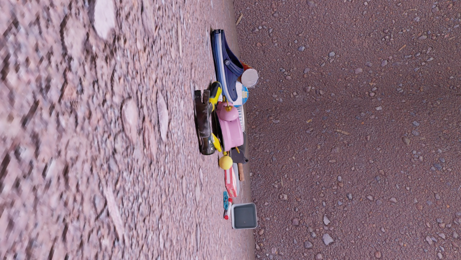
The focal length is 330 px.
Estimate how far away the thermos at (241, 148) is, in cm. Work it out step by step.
Opposite edges: (242, 132), (245, 163)
Physical size across the line of sight ~ 12.8 cm
Size in pixels = sqrt((245 - 242)**2 + (163 - 132)**2) = 31 px
Depth = focal length * physical size / size in pixels = 330 * 12.8 / 31 = 136.3 cm
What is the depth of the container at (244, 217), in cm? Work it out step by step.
Opposite edges: (231, 216), (256, 216)
Physical size across the line of sight ~ 9.5 cm
Size in pixels = 256 - 231 = 25 px
Depth = focal length * physical size / size in pixels = 330 * 9.5 / 25 = 125.4 cm
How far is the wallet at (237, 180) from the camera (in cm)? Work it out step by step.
Opposite edges: (233, 163), (238, 195)
Physical size across the line of sight ~ 12.7 cm
Size in pixels = sqrt((238 - 233)**2 + (195 - 163)**2) = 32 px
Depth = focal length * physical size / size in pixels = 330 * 12.7 / 32 = 131.0 cm
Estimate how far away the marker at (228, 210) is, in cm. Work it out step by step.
Opposite edges: (229, 197), (226, 219)
Physical size across the line of sight ~ 6.9 cm
Size in pixels = sqrt((229 - 226)**2 + (219 - 197)**2) = 22 px
Depth = focal length * physical size / size in pixels = 330 * 6.9 / 22 = 103.5 cm
